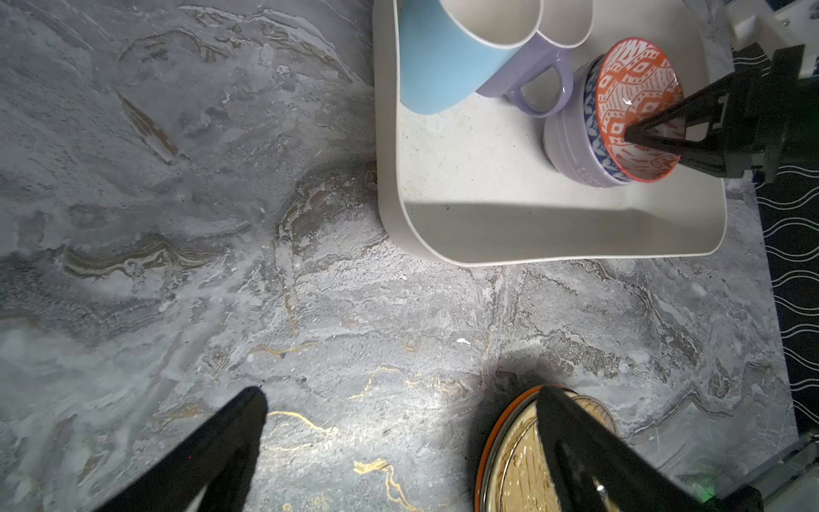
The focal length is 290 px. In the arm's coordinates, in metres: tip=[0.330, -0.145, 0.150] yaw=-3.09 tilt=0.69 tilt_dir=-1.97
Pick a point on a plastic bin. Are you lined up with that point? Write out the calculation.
Plastic bin: at (553, 235)
Where the gripper would land if lowered vertically: (340, 335)
Offset right in the image: about 0.226 m
Offset up in the image: about 0.085 m
Image right, in the arm's axes = (cos(yaw), sin(yaw)) = (cos(-3.09), sin(-3.09)) = (-0.999, -0.052)
Image up, in the arm's axes = (-sin(yaw), cos(yaw)) = (0.052, -0.999)
Move = offset right * image right + offset up * image up = 0.226 * (-0.999, -0.052) + 0.085 * (0.052, -0.999) = (-0.221, -0.097) m
New position = tip + move = (0.330, -0.145) + (-0.221, -0.097) = (0.109, -0.242) m
Distance to move = sqrt((-0.221)^2 + (-0.097)^2) = 0.241 m
Lined up (within 0.02 m)? 0.241 >= 0.02, so no
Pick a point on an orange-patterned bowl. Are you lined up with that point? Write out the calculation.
Orange-patterned bowl: at (634, 84)
Where the gripper would land if lowered vertically: (340, 335)
Offset right in the image: about 0.272 m
Offset up in the image: about 0.217 m
Image right, in the arm's axes = (cos(yaw), sin(yaw)) = (cos(-3.09), sin(-3.09)) = (-0.999, -0.052)
Image up, in the arm's axes = (-sin(yaw), cos(yaw)) = (0.052, -0.999)
Move = offset right * image right + offset up * image up = 0.272 * (-0.999, -0.052) + 0.217 * (0.052, -0.999) = (-0.260, -0.231) m
New position = tip + move = (0.330, -0.145) + (-0.260, -0.231) = (0.070, -0.376) m
Distance to move = sqrt((-0.260)^2 + (-0.231)^2) = 0.348 m
Lined up (within 0.02 m)? 0.348 >= 0.02, so no
